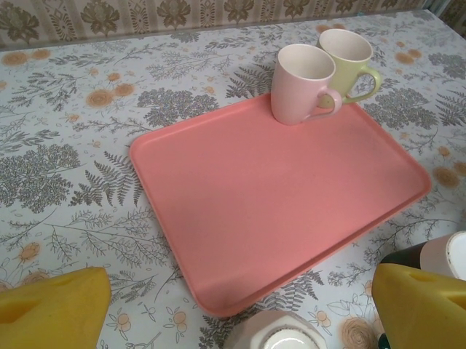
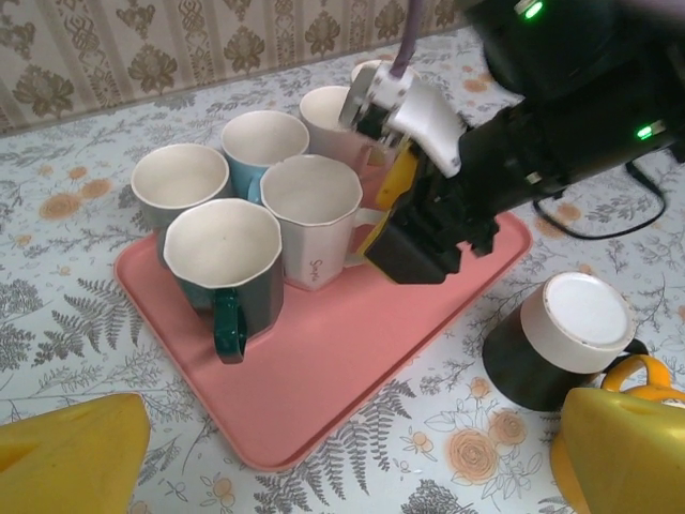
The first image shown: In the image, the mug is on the right.
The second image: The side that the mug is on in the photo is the left.
